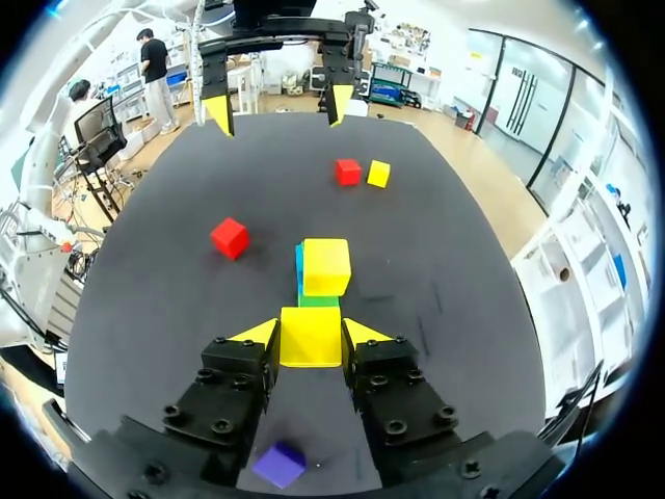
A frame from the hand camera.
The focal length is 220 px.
Please determine how far apart the surface at (237, 135) and the spare yellow cube at (379, 173) are. (in millimetres) ~330 millimetres
Can you tell how far the spare yellow cube at (379, 173) is from the camera (millimetres)? It's about 325 millimetres away.
Let me know the depth of the surface at (486, 363). (in millimetres) I'd estimate 167 millimetres.
